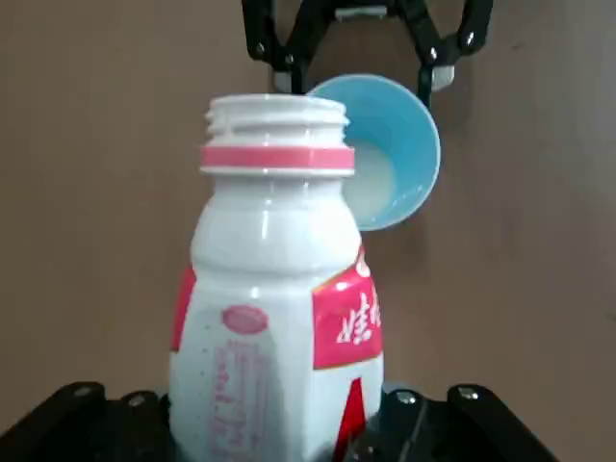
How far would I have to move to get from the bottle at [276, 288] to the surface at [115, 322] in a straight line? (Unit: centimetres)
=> about 21.3 centimetres
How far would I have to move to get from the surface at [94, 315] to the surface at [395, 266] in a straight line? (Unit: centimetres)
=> about 20.6 centimetres
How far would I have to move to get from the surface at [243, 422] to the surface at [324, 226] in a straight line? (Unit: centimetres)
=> about 4.8 centimetres
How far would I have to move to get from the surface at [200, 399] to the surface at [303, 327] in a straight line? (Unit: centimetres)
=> about 3.0 centimetres
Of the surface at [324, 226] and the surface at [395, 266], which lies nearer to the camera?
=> the surface at [324, 226]
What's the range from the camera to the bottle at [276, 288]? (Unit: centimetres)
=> about 8.3 centimetres
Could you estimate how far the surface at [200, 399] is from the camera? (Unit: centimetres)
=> about 8.7 centimetres
